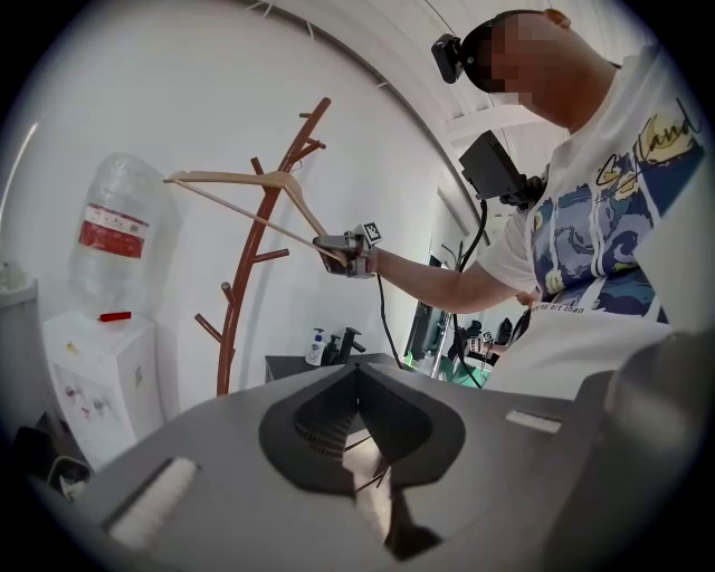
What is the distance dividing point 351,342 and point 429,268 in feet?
1.938

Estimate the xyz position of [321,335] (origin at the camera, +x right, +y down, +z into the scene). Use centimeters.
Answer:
(-16.0, 23.5, 73.3)

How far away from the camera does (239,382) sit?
23.20 inches

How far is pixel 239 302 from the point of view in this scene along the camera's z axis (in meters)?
0.348

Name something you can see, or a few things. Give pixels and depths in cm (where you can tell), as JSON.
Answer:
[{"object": "hanger", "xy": [241, 189]}, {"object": "rack", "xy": [251, 258], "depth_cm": 35.7}]

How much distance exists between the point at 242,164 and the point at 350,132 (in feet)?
2.037

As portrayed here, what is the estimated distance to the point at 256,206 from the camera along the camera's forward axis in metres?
0.572

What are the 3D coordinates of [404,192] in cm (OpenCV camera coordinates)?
(34.2, -64.6, 109.1)

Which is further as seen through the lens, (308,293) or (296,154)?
(308,293)

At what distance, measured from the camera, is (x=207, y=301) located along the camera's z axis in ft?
1.652

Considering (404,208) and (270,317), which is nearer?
(270,317)

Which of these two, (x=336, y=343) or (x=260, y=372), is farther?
(x=336, y=343)

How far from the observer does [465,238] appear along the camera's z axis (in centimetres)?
244.3

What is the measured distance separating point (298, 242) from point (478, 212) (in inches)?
100.75

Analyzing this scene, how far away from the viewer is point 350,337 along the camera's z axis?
85.3cm

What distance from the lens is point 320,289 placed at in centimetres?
79.1

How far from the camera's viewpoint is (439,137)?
1.140 m

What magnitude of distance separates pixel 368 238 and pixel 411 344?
1864 mm
